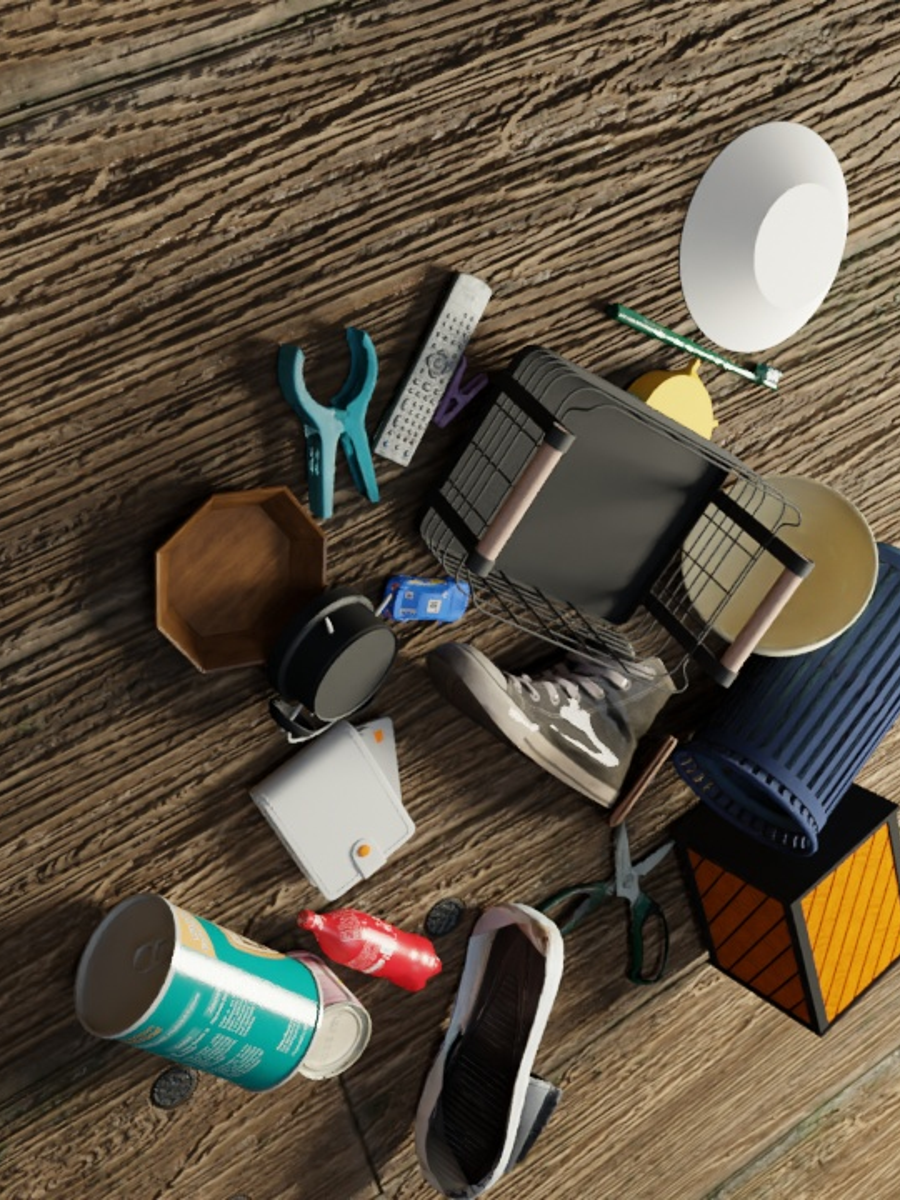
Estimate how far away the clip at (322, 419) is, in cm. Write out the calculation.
Edge pixels: (287, 344), (330, 516)
True size parallel to the image plane ≈ 11.7 cm
Size in pixels = √((330 - 287)² + (516 - 344)²) = 177 px
Focal length ≈ 1530 px
Distance = focal length · true size / size in pixels = 1530 · 11.7 / 177 = 101.1 cm
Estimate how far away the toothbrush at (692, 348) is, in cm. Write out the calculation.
Edge pixels: (607, 310), (780, 382)
True size parallel to the image plane ≈ 14.4 cm
Size in pixels = √((780 - 607)² + (382 - 310)²) = 187 px
Distance = focal length · true size / size in pixels = 1530 · 14.4 / 187 = 117.8 cm
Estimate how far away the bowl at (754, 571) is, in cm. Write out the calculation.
Edge pixels: (681, 565), (878, 565)
True size parallel to the image plane ≈ 15.9 cm
Size in pixels = 878 - 681 = 197 px
Distance = focal length · true size / size in pixels = 1530 · 15.9 / 197 = 123.5 cm
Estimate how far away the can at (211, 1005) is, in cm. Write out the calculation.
Edge pixels: (85, 947), (307, 1047)
True size parallel to the image plane ≈ 17.0 cm
Size in pixels = √((307 - 85)² + (1047 - 947)²) = 243 px
Distance = focal length · true size / size in pixels = 1530 · 17.0 / 243 = 107.0 cm
